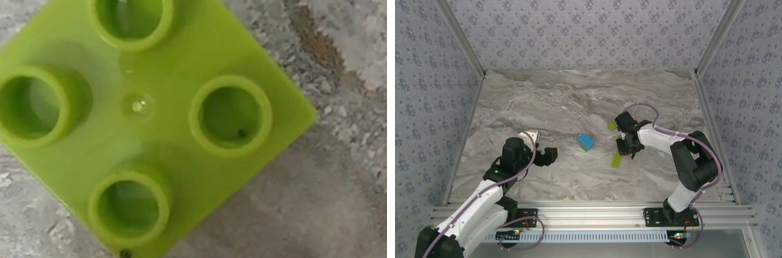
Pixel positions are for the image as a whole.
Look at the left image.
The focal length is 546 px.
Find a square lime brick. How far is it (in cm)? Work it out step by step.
Pixel: (139, 130)
Endpoints: (47, 3), (235, 191)
Size in pixels = √((235 − 47)² + (191 − 3)²) = 266 px
Physical size ≈ 3.1 cm
Distance = focal length × physical size ÷ size in pixels = 546 × 3.1 ÷ 266 = 6.4 cm
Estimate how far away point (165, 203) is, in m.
0.06
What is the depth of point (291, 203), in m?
0.09
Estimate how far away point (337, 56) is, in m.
0.08
